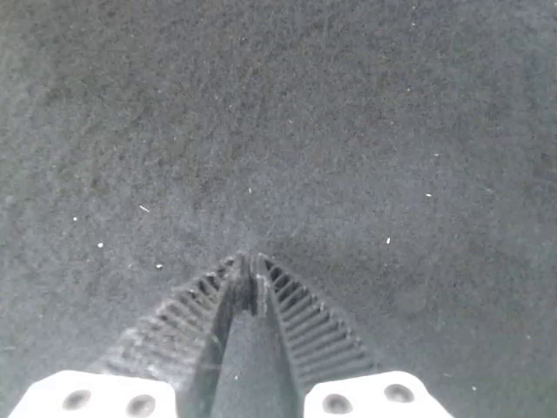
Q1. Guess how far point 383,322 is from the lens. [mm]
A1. Roughly 136 mm

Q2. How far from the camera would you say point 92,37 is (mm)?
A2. Roughly 150 mm

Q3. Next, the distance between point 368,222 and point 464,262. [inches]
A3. Roughly 1.4 in

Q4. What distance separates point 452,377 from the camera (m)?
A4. Roughly 0.133 m

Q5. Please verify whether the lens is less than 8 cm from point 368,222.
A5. No

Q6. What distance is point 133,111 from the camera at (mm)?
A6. Roughly 147 mm

